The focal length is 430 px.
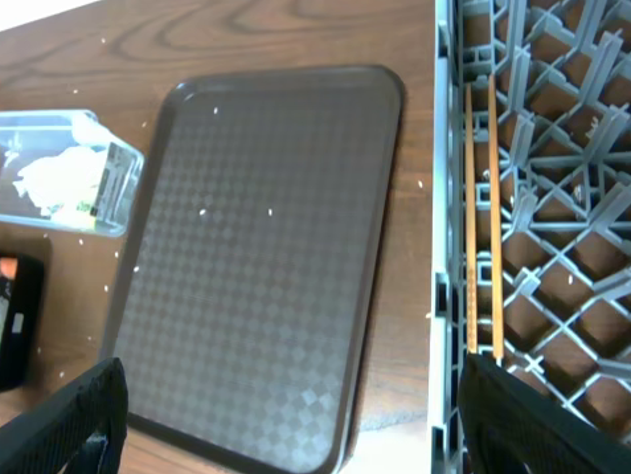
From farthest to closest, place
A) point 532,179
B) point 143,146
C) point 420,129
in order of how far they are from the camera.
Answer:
1. point 143,146
2. point 420,129
3. point 532,179

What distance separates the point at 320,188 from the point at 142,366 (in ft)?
0.90

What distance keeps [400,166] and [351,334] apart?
0.540 ft

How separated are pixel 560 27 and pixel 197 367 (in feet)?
1.51

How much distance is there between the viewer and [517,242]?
357mm

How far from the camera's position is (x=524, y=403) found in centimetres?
7.3

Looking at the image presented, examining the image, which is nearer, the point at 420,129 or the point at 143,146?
the point at 420,129

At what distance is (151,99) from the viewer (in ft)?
1.82

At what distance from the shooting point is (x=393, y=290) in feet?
1.28

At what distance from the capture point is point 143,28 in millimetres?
594

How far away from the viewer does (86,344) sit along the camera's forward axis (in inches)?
19.64

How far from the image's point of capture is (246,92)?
1.628 feet

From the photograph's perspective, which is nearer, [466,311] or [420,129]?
[466,311]

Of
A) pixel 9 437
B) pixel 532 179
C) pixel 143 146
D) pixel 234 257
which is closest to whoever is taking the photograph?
pixel 9 437

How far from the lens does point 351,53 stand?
0.46 metres

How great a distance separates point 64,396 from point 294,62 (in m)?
0.47

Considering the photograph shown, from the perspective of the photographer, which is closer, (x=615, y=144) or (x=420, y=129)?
(x=615, y=144)

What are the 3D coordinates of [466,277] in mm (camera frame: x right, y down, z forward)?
(124, 33, 361)

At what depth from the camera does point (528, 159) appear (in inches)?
14.15

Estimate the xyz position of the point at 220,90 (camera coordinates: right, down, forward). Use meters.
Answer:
(-0.115, -0.176, 0.510)

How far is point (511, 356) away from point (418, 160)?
0.613ft

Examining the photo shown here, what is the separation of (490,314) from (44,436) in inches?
13.40

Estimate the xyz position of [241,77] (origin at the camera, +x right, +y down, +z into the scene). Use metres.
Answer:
(-0.087, -0.186, 0.495)
